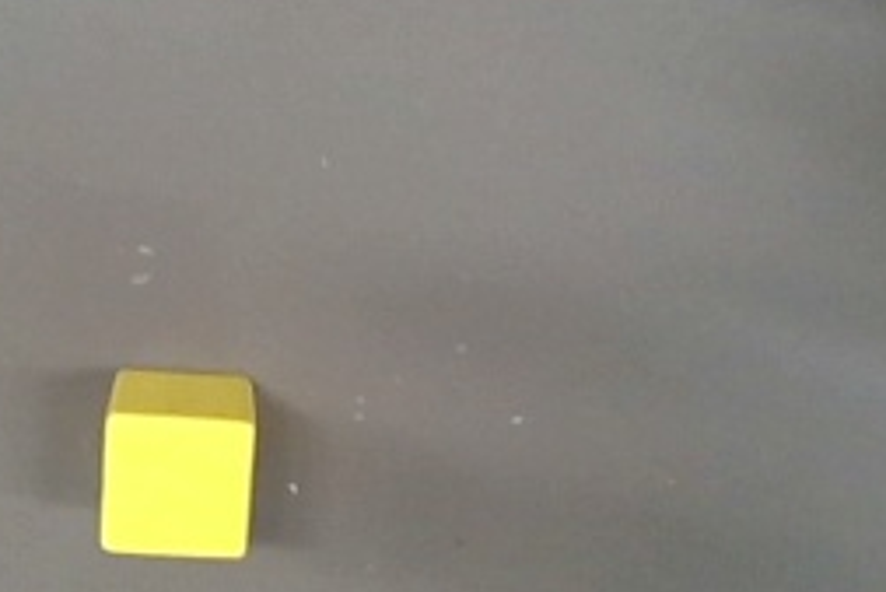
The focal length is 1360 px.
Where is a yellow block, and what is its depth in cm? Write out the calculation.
Location: (183, 460)
Opposite edges: (178, 373), (178, 558)
Apparent size = 558 − 373 = 185 px
True size ≈ 6.5 cm
Distance = focal length × true size ÷ apparent size = 1360 × 6.5 ÷ 185 = 47.8 cm
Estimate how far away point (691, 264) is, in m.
0.498
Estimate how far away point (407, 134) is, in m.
0.488
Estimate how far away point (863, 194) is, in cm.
49.5
